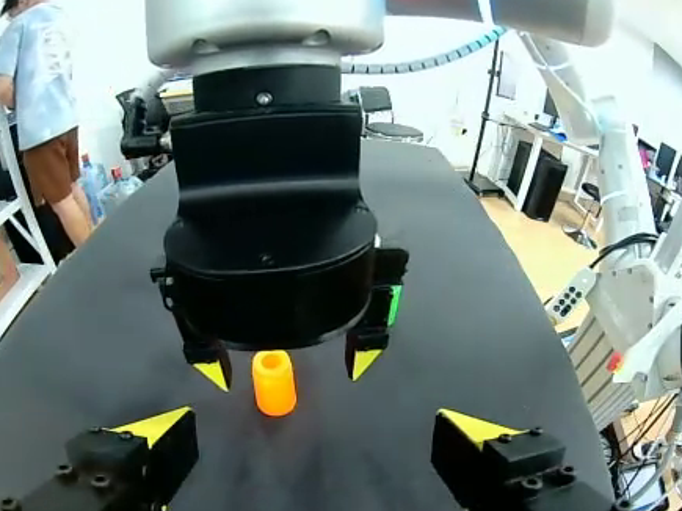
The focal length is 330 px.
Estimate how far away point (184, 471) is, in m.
0.09
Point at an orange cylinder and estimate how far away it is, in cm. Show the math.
Pixel: (272, 366)
Opposite edges: (254, 386), (294, 380)
Size in pixels = sqrt((294 - 254)^2 + (386 - 380)^2) = 40 px
True size: about 3.0 cm
Distance = focal length * true size / size in pixels = 330 * 3.0 / 40 = 24.8 cm
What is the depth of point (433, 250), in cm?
43.5
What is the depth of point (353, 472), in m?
0.21
